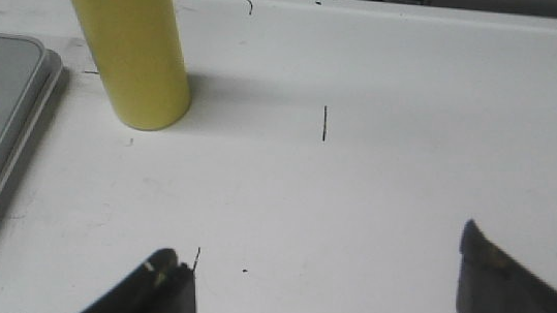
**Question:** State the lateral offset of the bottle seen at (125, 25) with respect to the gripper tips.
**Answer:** 12.2 centimetres left

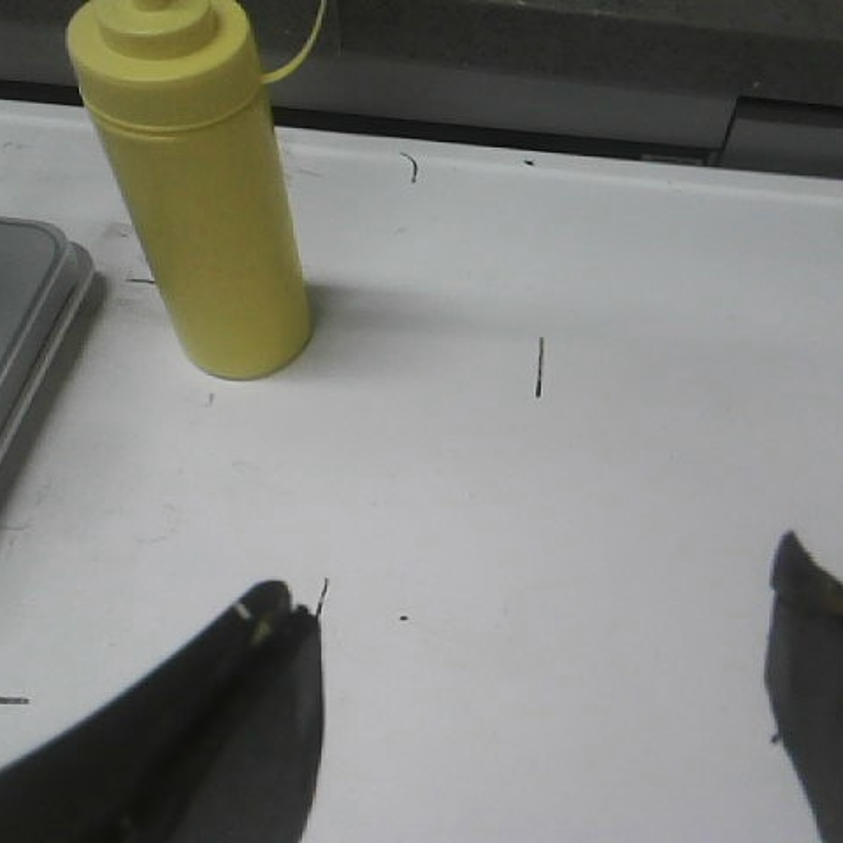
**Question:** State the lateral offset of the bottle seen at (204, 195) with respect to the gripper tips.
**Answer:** 12.1 centimetres left

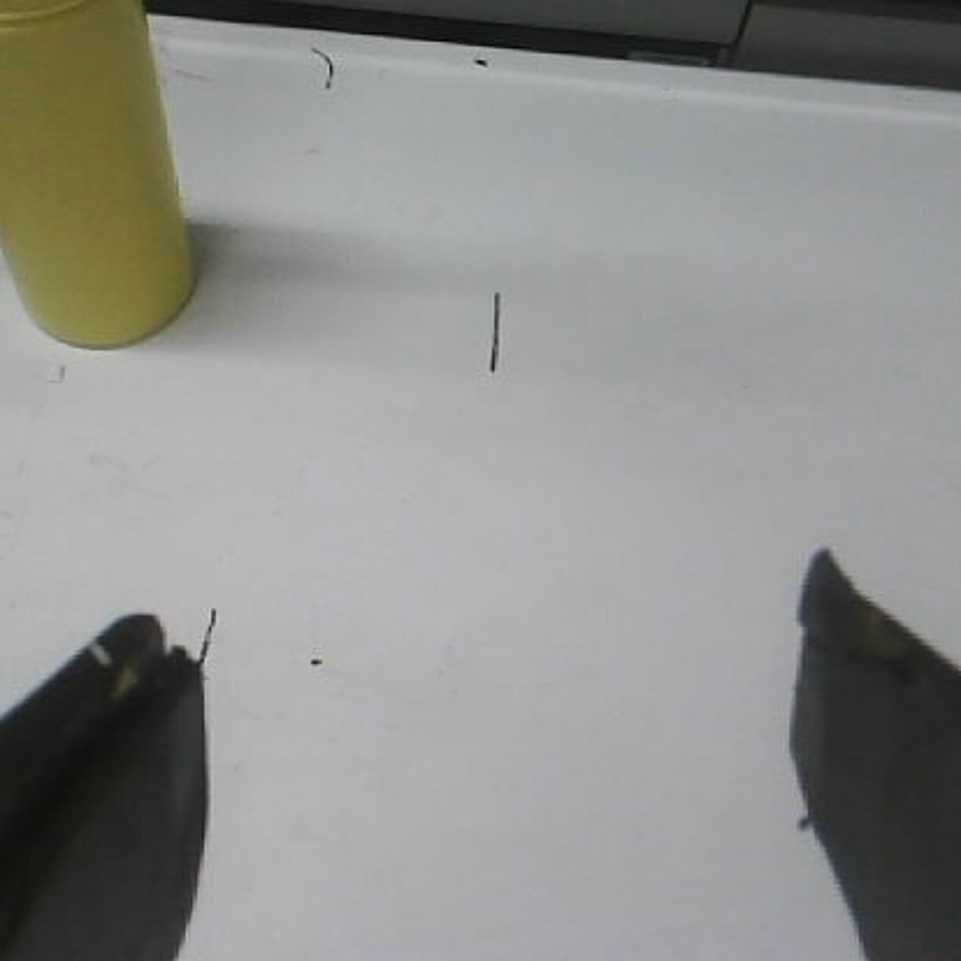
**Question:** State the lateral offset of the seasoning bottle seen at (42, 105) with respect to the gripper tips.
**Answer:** 12.3 centimetres left

